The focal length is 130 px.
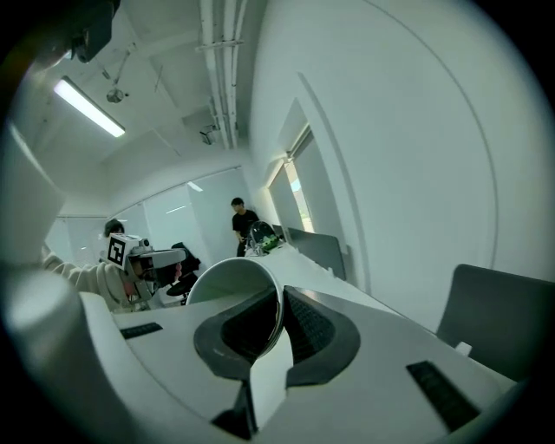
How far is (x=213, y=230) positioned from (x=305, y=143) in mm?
2210

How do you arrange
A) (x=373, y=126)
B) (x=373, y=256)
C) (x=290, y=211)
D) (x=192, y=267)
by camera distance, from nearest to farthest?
(x=373, y=126) → (x=373, y=256) → (x=290, y=211) → (x=192, y=267)

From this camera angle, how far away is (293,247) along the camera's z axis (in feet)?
4.597

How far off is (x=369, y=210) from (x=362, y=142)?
0.822 feet

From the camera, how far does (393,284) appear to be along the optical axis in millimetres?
393

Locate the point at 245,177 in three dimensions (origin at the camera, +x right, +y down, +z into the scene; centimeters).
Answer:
(-66.7, -93.8, 251.6)

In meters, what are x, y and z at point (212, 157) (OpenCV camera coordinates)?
(-1.369, -1.360, 2.341)

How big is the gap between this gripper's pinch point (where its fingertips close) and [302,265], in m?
0.856

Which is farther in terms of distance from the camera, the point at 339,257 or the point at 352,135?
the point at 339,257

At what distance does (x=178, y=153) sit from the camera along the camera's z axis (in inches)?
80.79

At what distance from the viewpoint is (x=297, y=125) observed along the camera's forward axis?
824 millimetres

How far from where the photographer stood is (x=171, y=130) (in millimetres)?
1924

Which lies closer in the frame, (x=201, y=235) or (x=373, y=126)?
(x=373, y=126)

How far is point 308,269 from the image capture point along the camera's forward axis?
821 millimetres

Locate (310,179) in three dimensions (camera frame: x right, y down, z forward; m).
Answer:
(0.269, -0.367, 1.047)

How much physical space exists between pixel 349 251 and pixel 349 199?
0.264 meters

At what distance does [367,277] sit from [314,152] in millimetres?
868

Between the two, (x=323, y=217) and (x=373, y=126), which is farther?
(x=323, y=217)

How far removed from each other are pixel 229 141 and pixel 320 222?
233.8 cm

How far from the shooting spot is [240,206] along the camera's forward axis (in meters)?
2.200

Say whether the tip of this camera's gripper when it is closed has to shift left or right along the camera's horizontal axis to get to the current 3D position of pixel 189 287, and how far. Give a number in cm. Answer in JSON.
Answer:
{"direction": "left", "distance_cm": 149.9}

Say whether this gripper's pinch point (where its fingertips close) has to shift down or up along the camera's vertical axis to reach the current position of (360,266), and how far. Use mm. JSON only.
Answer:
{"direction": "down", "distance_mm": 152}

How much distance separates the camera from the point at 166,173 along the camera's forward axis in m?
2.105

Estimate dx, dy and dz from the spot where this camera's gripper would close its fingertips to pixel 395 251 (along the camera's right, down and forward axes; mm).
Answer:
(424, 45, 261)

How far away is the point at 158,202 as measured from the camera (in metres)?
2.089

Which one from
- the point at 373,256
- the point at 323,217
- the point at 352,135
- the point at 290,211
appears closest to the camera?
the point at 352,135

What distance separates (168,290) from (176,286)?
6.32 inches
